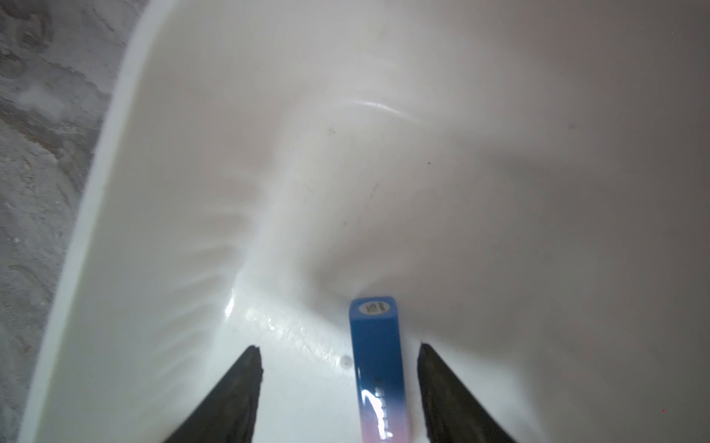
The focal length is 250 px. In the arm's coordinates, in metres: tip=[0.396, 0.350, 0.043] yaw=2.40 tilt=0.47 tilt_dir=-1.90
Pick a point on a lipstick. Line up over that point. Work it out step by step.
Lipstick: pixel (381, 368)
Spot straight below the gripper: (351, 331)
Gap right in the picture ≈ 0.015 m
Gap up in the picture ≈ -0.001 m
Picture right, in the arm's axes = (cos(yaw), sin(yaw)) = (cos(2.40), sin(2.40)) = (-0.737, 0.675)
Picture up, in the arm's axes = (-sin(yaw), cos(yaw)) = (-0.675, -0.737)
Move = gap right × picture right + gap up × picture up = 0.015 × (-0.737, 0.675) + (-0.001) × (-0.675, -0.737) = (-0.010, 0.011) m
Goal = tip + move = (0.396, 0.350) + (-0.010, 0.011) = (0.386, 0.361) m
Distance to move = √((-0.010)² + 0.011²) = 0.015 m
Lined up already (within 0.02 m)? 0.015 < 0.02, so yes
